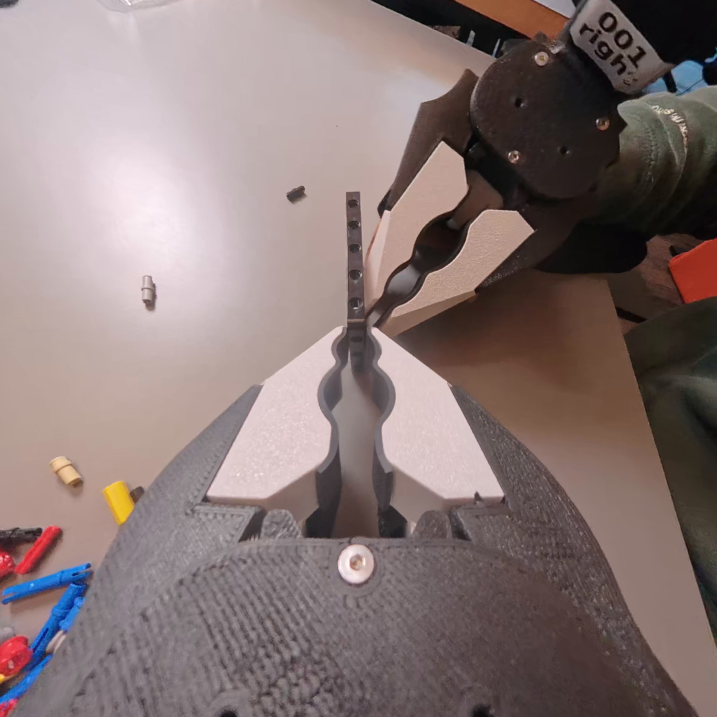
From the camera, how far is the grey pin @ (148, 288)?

16.4 cm

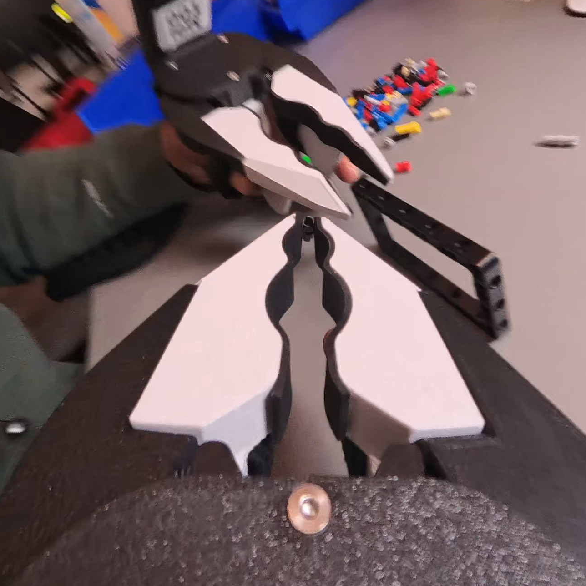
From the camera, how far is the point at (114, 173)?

32.0 cm

